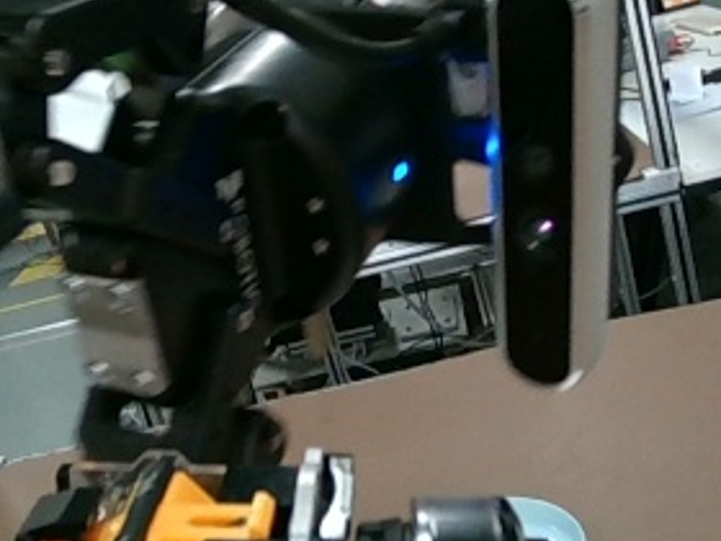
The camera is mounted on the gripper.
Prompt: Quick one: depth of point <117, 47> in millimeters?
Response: 235

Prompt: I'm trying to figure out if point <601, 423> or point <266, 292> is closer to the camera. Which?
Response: point <266, 292>

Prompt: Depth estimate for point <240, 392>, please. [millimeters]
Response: 272

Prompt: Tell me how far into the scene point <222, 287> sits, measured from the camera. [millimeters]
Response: 260

